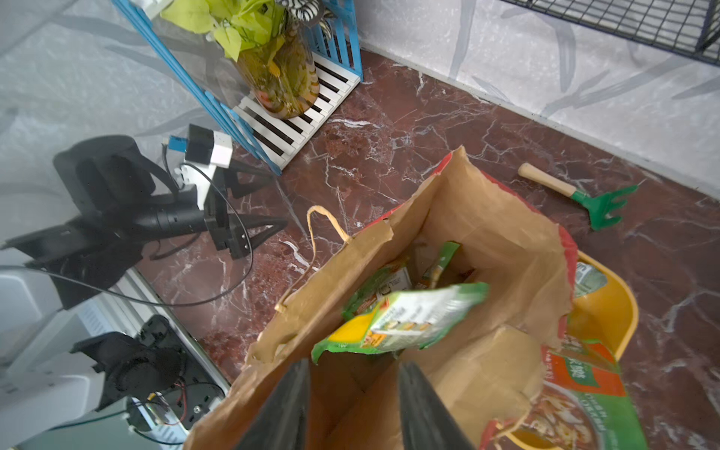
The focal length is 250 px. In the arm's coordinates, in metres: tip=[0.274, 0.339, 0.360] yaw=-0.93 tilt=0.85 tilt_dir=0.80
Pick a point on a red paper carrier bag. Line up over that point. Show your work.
Red paper carrier bag: at (486, 234)
Spot straight below the gripper: (378, 351)
Gap right in the image ~ 0.112 m
Gap up in the image ~ 0.101 m
Image right, in the arm's axes = (cos(yaw), sin(yaw)) = (cos(-0.93), sin(-0.93)) = (0.598, -0.802)
Image up, in the arm's axes = (-sin(yaw), cos(yaw)) = (0.802, 0.598)
Move = gap right * image right + gap up * image up = 0.112 * (0.598, -0.802) + 0.101 * (0.802, 0.598) = (0.148, -0.029) m
Goal = tip + move = (0.274, 0.339) + (0.148, -0.029) = (0.422, 0.310) m
Distance to move = sqrt(0.148**2 + (-0.029)**2) = 0.151 m
Already lined up (within 0.02 m)? 0.151 >= 0.02, so no
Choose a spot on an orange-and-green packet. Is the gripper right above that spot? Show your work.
Orange-and-green packet: at (576, 394)
Spot straight below the gripper: (378, 351)
Gap right in the image ~ 0.226 m
Gap up in the image ~ -0.051 m
Image right, in the arm's axes = (cos(yaw), sin(yaw)) = (cos(-0.93), sin(-0.93)) = (0.598, -0.802)
Image up, in the arm's axes = (-sin(yaw), cos(yaw)) = (0.802, 0.598)
Move = gap right * image right + gap up * image up = 0.226 * (0.598, -0.802) + (-0.051) * (0.802, 0.598) = (0.094, -0.212) m
Goal = tip + move = (0.274, 0.339) + (0.094, -0.212) = (0.368, 0.127) m
Distance to move = sqrt(0.094**2 + (-0.212)**2) = 0.232 m
Lined up (within 0.02 m)? 0.232 >= 0.02, so no
